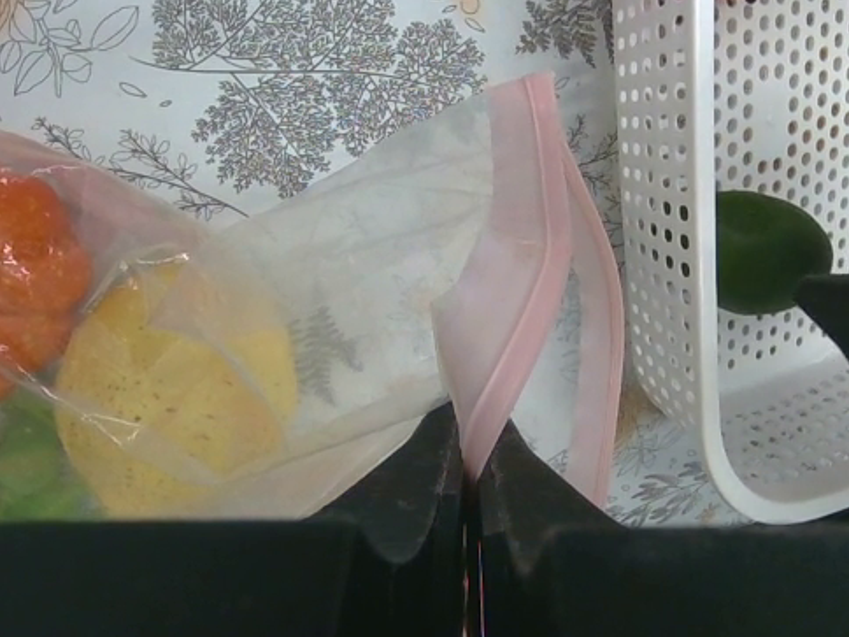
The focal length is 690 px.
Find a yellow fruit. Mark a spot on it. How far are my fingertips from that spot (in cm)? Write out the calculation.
Where the fingertips would meet: pixel (471, 405), depth ≈ 14.9 cm
Yellow fruit: pixel (153, 393), depth ≈ 26.5 cm
Ahead = object depth - fingertip depth = 26.5 - 14.9 = 11.6 cm
Right of the fingertips ≈ -12.4 cm
Down from the fingertips ≈ 1.0 cm
Distance = √(ahead² + right² + down²) = √(11.6² + (-12.4)² + 1.0²) = 17.0 cm
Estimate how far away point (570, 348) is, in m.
0.348
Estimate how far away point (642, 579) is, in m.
0.031
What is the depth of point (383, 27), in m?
0.271
